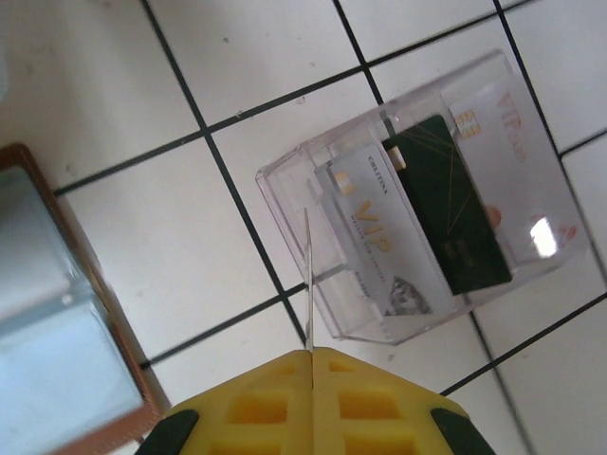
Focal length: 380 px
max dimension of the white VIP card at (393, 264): 8.6 centimetres
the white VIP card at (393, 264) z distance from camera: 18.4 centimetres
